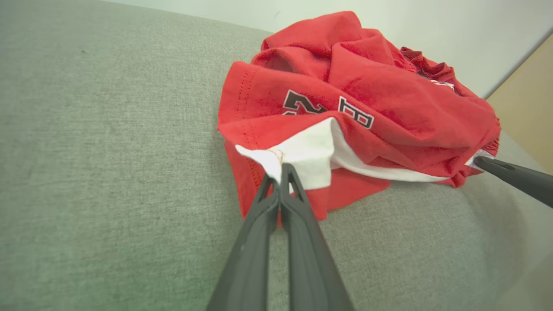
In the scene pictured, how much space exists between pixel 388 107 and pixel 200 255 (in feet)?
0.48

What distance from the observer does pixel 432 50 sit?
0.72m

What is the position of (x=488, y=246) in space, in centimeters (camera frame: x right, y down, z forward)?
(19.6, 7.6, 18.0)

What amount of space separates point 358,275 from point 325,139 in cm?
8.8

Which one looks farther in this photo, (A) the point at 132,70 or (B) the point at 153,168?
(A) the point at 132,70

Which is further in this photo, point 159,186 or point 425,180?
point 425,180

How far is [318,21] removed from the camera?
0.19 metres

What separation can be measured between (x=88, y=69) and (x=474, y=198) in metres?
0.37

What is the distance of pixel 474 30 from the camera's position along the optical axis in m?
0.70

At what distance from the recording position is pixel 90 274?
0.09 meters

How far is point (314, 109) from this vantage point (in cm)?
13.6

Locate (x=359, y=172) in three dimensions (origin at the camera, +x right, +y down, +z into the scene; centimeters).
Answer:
(6.5, 0.7, 16.2)

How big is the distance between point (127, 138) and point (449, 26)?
3.193 ft

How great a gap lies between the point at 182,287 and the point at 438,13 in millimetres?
935

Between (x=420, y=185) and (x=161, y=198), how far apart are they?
214mm

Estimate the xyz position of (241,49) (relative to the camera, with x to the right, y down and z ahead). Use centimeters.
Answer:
(-4.0, -13.5, 24.4)

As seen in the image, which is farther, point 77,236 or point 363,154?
point 363,154

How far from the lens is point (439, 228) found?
0.566 feet

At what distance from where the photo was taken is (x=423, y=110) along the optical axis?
136mm

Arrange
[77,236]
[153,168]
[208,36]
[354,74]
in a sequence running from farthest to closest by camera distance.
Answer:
1. [208,36]
2. [354,74]
3. [153,168]
4. [77,236]

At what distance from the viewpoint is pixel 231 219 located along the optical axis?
0.391 feet

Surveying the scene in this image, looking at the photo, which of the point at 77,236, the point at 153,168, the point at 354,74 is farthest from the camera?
the point at 354,74

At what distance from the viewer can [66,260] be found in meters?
0.09
